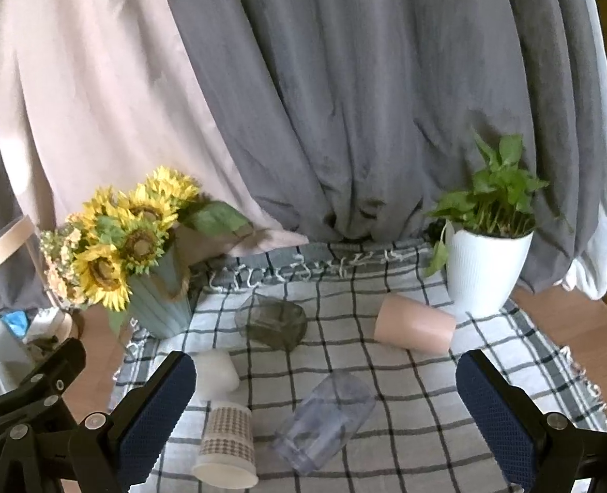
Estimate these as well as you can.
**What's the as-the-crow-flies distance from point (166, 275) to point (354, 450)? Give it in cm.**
Roughly 36.7 cm.

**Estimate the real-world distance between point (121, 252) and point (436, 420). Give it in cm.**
I get 44.3 cm.

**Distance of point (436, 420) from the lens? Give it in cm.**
About 31.9 cm.

